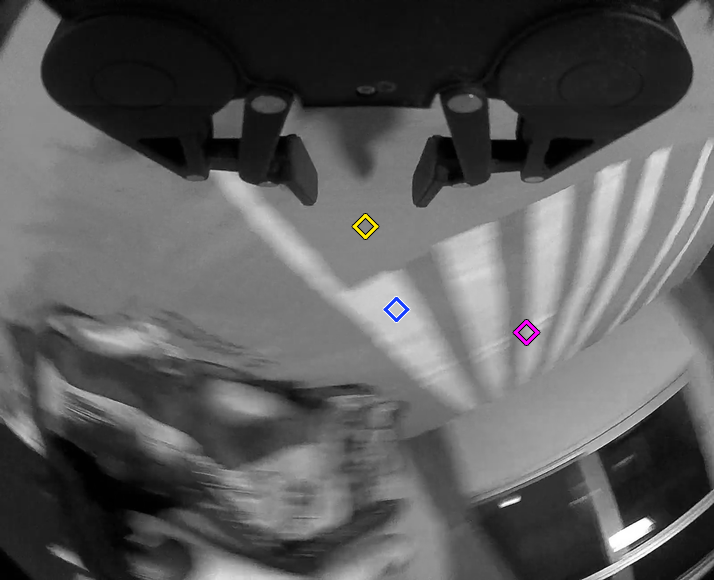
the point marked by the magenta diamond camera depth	56.5 centimetres.
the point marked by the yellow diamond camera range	24.6 centimetres.
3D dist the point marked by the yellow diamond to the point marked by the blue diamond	14.0 centimetres.
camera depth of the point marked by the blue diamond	36.0 centimetres.
